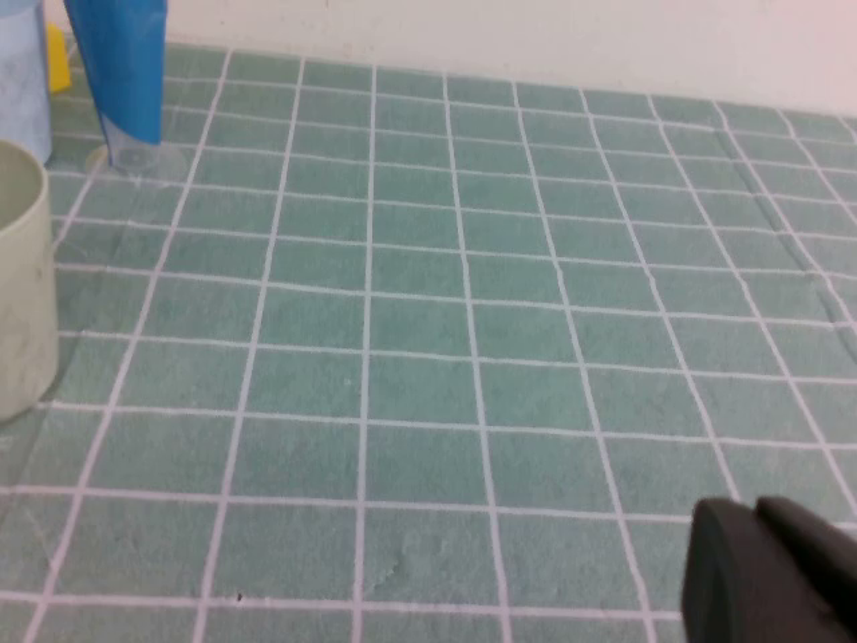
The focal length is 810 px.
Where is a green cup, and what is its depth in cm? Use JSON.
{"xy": [23, 281], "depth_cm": 27.0}
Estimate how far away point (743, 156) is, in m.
0.553
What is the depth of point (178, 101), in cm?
50.6
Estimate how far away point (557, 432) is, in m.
0.341
